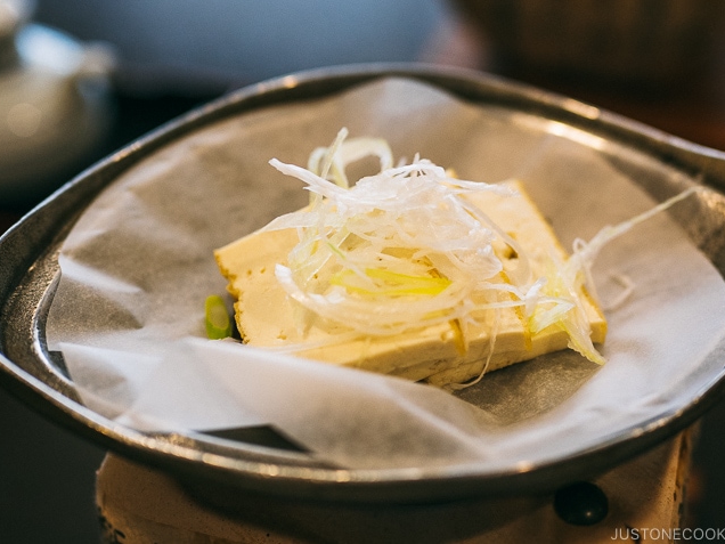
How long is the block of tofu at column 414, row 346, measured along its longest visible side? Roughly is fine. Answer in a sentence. The longest side of the block of tofu at column 414, row 346 is approximately 8 centimetres.
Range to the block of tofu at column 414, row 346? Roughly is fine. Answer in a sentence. The block of tofu at column 414, row 346 has a depth from the camera of 26 centimetres.
